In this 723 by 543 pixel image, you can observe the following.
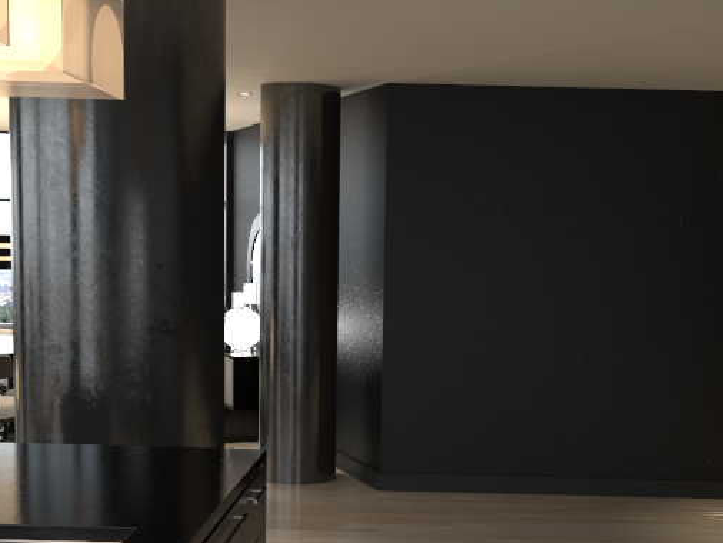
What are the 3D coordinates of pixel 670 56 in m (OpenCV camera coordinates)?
(1.70, -1.17, 7.01)

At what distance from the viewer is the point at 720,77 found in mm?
7798

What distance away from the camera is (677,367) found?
8434 mm

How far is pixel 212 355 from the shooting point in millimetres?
5099

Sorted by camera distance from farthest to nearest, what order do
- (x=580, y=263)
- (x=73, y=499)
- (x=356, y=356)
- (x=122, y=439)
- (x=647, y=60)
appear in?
(x=356, y=356) → (x=580, y=263) → (x=647, y=60) → (x=122, y=439) → (x=73, y=499)

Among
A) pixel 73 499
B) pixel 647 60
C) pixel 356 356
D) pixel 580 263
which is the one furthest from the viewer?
pixel 356 356

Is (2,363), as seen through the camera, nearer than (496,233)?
No

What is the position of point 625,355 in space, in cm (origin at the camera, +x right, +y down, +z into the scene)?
(178, 56, 845)

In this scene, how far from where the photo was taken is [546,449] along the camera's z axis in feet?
27.9

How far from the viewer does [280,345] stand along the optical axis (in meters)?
8.73

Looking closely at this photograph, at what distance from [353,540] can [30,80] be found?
4.33 meters

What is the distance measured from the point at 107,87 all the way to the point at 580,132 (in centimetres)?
562

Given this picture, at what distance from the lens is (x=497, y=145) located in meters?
8.47

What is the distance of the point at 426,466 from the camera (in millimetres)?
8549

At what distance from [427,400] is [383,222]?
124 cm

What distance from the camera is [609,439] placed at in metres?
8.47

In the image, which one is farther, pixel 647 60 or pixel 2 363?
pixel 2 363

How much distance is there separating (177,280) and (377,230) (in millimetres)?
3837

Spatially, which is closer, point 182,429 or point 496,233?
point 182,429

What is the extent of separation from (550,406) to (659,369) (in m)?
0.78

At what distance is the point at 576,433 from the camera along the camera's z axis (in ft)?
27.8

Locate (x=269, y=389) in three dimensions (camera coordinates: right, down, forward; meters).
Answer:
(-0.64, 0.82, 8.79)

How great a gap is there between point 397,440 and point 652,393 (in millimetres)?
1762
